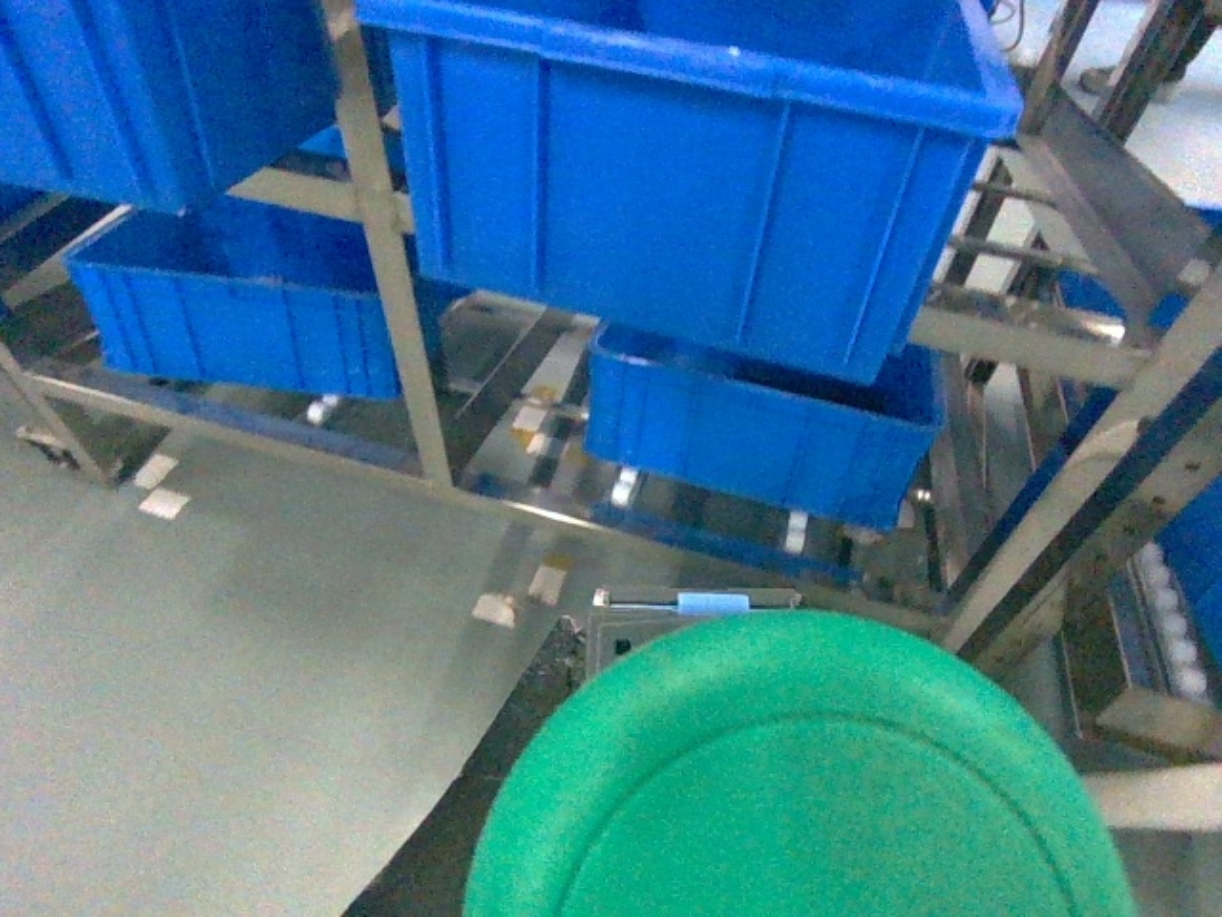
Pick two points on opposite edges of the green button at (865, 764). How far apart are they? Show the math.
True size: about 5.6 cm
Opposite edges: (516, 764), (1070, 764)
Size in the image = 1070 - 516 = 554 px
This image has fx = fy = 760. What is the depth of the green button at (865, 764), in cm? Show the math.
Depth = focal length * true size / size in the image = 760 * 5.6 / 554 = 7.7 cm
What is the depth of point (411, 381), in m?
0.837
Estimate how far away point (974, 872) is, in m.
0.068
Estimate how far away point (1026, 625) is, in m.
0.910
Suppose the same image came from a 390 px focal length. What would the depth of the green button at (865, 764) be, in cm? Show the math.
Depth = focal length * true size / size in the image = 390 * 5.6 / 554 = 3.9 cm
